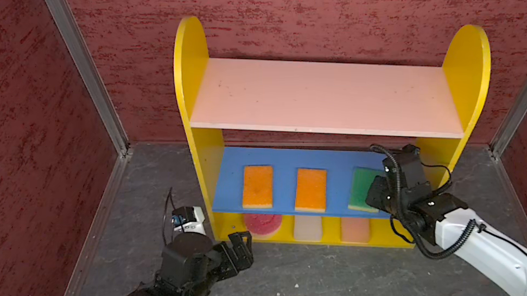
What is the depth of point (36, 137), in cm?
85.8
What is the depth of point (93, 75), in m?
1.060
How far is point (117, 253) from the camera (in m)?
0.990
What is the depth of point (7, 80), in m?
0.773
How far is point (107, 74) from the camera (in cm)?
108.2
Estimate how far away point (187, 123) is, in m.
0.702
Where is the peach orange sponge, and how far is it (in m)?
(353, 230), 1.001 m
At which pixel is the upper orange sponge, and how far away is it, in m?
(258, 181), 0.939 m
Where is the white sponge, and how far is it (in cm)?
(307, 228), 99.6 cm
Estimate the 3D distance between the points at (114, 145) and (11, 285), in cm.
55.9
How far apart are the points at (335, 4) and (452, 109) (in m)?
0.383
